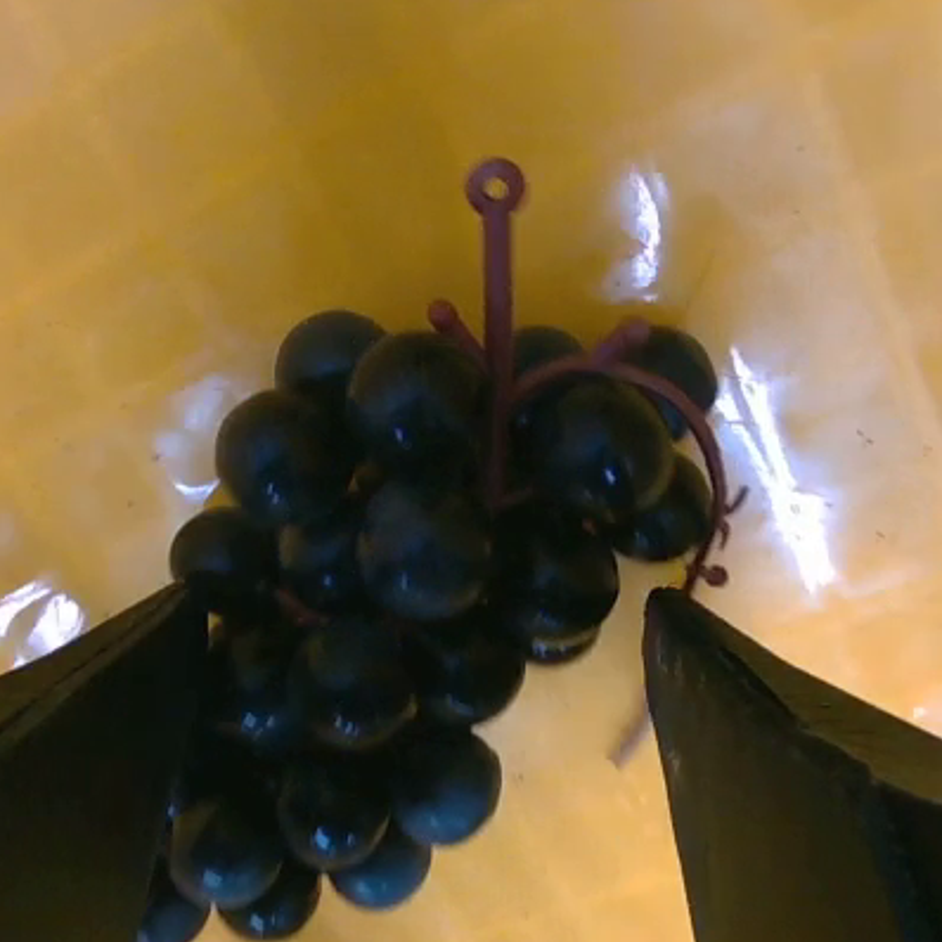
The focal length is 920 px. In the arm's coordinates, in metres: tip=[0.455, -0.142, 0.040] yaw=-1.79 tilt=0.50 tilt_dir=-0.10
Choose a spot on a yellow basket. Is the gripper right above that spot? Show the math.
Yellow basket: pixel (39, 173)
Spot straight below the gripper: (421, 609)
Gap right in the picture ≈ -0.058 m
Gap up in the picture ≈ 0.067 m
Picture right, in the arm's axes = (cos(yaw), sin(yaw)) = (cos(-1.79), sin(-1.79)) = (-0.217, -0.976)
Picture up, in the arm's axes = (-sin(yaw), cos(yaw)) = (0.976, -0.217)
Move = gap right * picture right + gap up * picture up = -0.058 * (-0.217, -0.976) + 0.067 * (0.976, -0.217) = (0.078, 0.042) m
New position = tip + move = (0.455, -0.142) + (0.078, 0.042) = (0.533, -0.100) m
Distance to move = sqrt(0.078^2 + 0.042^2) = 0.089 m
Lined up (within 0.02 m)? 0.089 >= 0.02, so no
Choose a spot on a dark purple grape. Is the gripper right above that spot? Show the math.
Dark purple grape: pixel (282, 457)
Spot straight below the gripper: (421, 609)
Gap right in the picture ≈ -0.016 m
Gap up in the picture ≈ 0.032 m
Picture right, in the arm's axes = (cos(yaw), sin(yaw)) = (cos(-1.79), sin(-1.79)) = (-0.217, -0.976)
Picture up, in the arm's axes = (-sin(yaw), cos(yaw)) = (0.976, -0.217)
Move = gap right * picture right + gap up * picture up = -0.016 * (-0.217, -0.976) + 0.032 * (0.976, -0.217) = (0.035, 0.009) m
New position = tip + move = (0.455, -0.142) + (0.035, 0.009) = (0.490, -0.133) m
Distance to move = sqrt(0.035^2 + 0.009^2) = 0.036 m
Lined up (within 0.02 m)? 0.036 >= 0.02, so no
